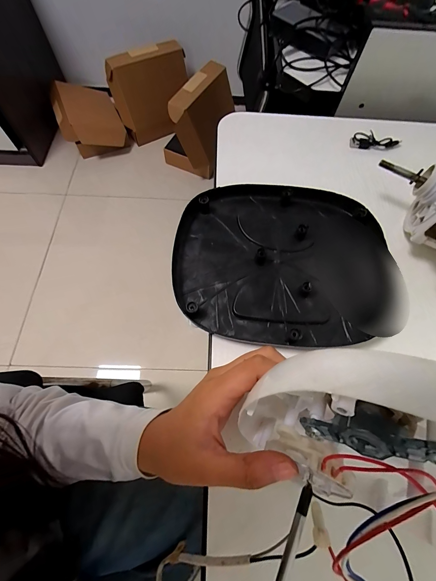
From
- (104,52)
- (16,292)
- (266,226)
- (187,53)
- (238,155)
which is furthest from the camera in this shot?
(16,292)

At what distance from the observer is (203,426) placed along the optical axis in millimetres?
169

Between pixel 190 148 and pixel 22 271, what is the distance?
4.543 feet

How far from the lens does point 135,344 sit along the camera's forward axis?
1878 mm

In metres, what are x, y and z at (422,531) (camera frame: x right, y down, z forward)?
(0.154, 0.181, 0.196)

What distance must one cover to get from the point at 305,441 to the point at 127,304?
1768 millimetres

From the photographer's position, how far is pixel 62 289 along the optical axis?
1.701 m

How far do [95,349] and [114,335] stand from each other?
0.177m

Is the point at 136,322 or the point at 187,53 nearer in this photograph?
the point at 187,53

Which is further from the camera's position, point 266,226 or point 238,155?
point 238,155

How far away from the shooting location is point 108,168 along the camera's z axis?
4.290 feet

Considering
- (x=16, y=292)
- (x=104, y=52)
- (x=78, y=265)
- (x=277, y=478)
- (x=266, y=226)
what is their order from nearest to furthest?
(x=277, y=478) < (x=266, y=226) < (x=104, y=52) < (x=78, y=265) < (x=16, y=292)

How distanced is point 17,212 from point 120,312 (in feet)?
2.631

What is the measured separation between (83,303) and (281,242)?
1753 millimetres

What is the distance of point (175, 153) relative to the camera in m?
1.253

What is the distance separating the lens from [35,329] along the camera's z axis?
1710mm

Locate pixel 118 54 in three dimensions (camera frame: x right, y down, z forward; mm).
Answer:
(-414, -984, 1089)

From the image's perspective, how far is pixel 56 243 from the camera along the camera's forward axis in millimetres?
1508

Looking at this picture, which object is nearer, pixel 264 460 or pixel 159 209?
pixel 264 460

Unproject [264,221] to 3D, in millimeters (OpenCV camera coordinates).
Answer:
(55, -82, 309)

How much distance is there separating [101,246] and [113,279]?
0.826 ft

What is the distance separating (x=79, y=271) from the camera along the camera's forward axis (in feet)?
5.390

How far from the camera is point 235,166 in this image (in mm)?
352
